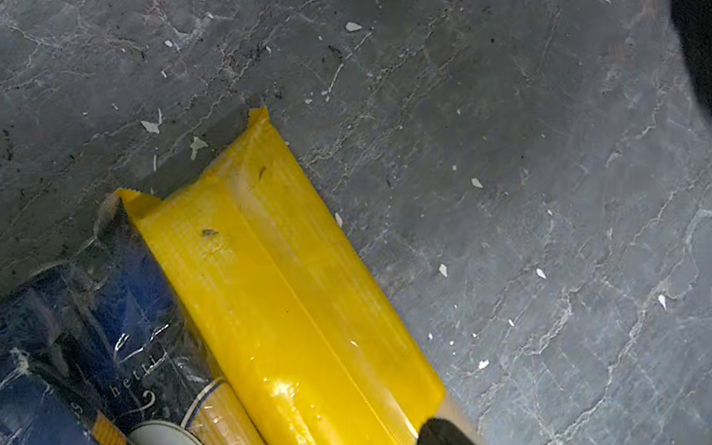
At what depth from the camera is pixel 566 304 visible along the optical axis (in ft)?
1.094

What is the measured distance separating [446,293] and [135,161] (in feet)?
0.566

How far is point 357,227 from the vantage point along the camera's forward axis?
0.280 meters

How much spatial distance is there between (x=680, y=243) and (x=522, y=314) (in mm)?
118

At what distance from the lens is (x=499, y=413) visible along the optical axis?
0.306m

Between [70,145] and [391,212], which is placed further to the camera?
[391,212]

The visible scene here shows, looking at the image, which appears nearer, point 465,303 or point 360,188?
point 360,188

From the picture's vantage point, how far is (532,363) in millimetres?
319

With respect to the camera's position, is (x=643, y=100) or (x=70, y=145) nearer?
(x=70, y=145)

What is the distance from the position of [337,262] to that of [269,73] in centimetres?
9.7

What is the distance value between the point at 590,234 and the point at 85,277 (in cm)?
27.9

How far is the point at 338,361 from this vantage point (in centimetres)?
23.7

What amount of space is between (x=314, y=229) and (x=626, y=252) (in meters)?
0.200

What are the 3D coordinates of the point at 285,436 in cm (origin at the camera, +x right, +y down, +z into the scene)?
(-3.1, 8.3, 22.8)

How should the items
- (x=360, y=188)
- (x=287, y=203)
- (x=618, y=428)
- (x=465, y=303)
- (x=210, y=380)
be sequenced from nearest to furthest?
(x=210, y=380) → (x=287, y=203) → (x=360, y=188) → (x=465, y=303) → (x=618, y=428)

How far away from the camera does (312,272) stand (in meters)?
0.240

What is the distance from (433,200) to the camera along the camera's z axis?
30.3 cm

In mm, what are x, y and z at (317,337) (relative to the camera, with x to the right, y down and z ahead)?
(-19, 46, 235)

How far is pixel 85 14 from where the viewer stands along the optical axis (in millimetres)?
223

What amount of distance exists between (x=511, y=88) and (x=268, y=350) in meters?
0.208

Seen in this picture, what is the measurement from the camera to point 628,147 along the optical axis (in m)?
0.369

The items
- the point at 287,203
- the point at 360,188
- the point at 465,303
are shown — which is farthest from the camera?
the point at 465,303

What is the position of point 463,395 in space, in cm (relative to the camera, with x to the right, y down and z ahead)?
(4.8, 7.9, 29.8)
